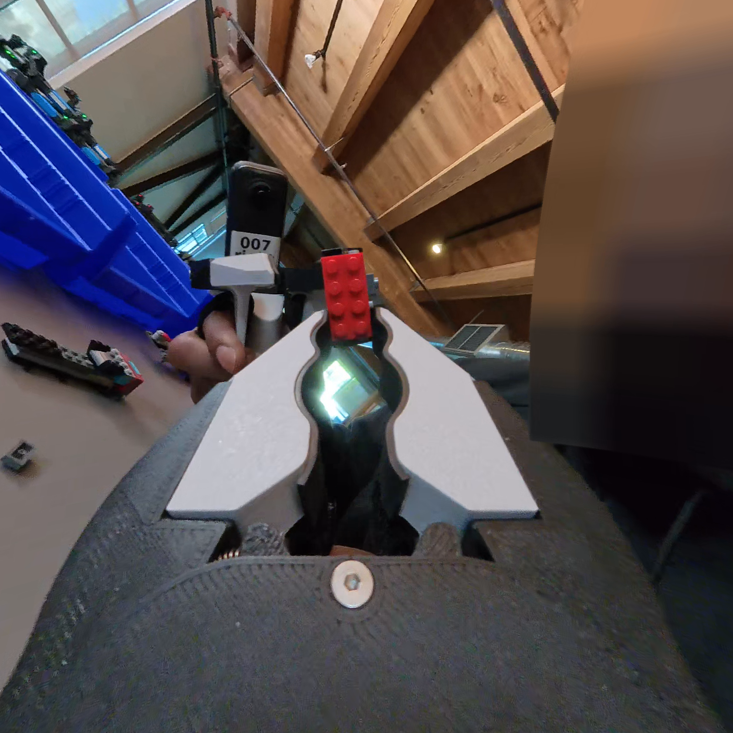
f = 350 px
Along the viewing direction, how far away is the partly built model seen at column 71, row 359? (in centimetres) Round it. 23 cm
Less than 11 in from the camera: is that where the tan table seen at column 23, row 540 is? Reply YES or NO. YES
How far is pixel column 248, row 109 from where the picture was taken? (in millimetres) 4436 mm
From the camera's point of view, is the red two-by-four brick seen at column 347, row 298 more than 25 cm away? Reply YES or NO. NO
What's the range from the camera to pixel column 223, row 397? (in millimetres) 88 mm
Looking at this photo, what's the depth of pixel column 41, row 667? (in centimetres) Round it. 5 cm
